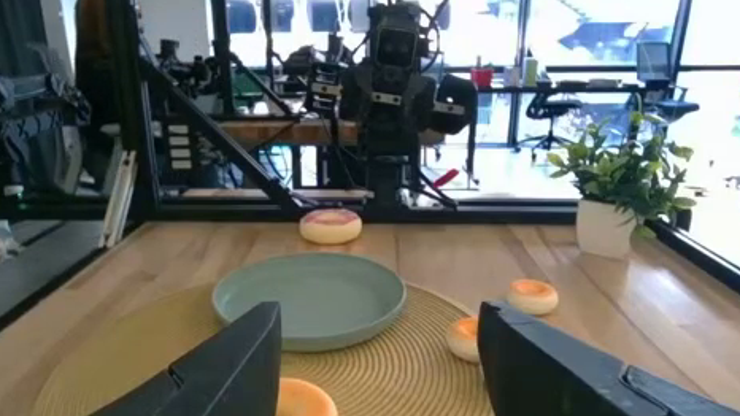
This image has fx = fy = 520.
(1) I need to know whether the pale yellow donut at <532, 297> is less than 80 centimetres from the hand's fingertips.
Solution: yep
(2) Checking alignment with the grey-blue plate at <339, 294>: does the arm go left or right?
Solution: left
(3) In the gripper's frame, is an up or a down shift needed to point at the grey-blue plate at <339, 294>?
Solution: For pointing at the grey-blue plate at <339, 294>, the required vertical shift in the tool frame is down.
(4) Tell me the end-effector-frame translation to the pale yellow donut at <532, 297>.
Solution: It's 16.8 centimetres to the right, 16.5 centimetres down and 34.3 centimetres forward.
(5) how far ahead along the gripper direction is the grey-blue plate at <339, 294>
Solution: 37.7 centimetres in the pointing direction.
